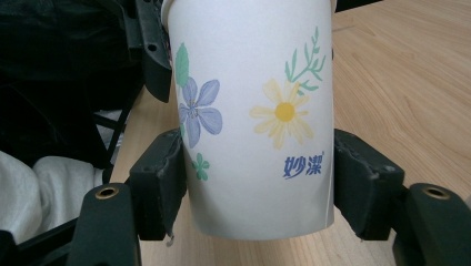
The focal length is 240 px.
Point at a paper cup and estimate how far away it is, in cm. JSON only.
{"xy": [250, 45], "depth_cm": 6.5}
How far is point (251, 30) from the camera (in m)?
0.07
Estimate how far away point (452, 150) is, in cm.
21.4
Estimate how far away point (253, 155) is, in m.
0.07
